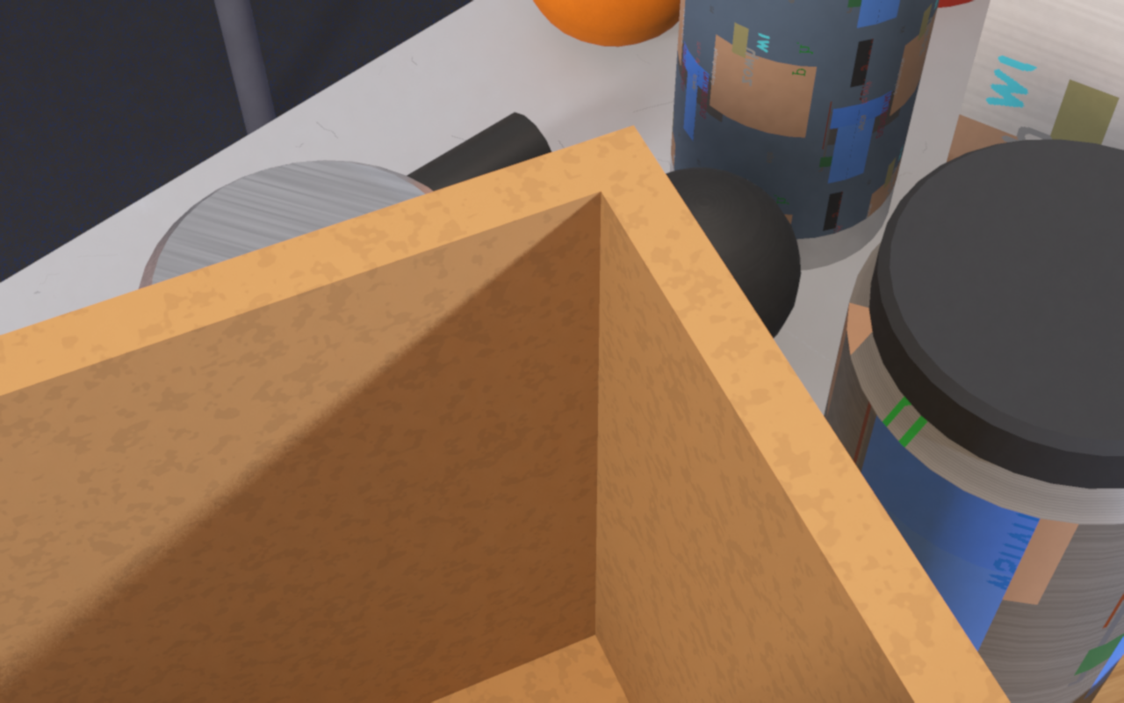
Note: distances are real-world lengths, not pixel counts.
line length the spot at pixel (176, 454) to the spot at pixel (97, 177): 46 in.
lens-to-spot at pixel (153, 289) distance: 10 in.
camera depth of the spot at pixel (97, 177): 54 in.
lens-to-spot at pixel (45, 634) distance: 11 in.
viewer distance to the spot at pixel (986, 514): 11 in.
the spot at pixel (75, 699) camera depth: 12 in.
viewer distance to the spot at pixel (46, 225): 53 in.
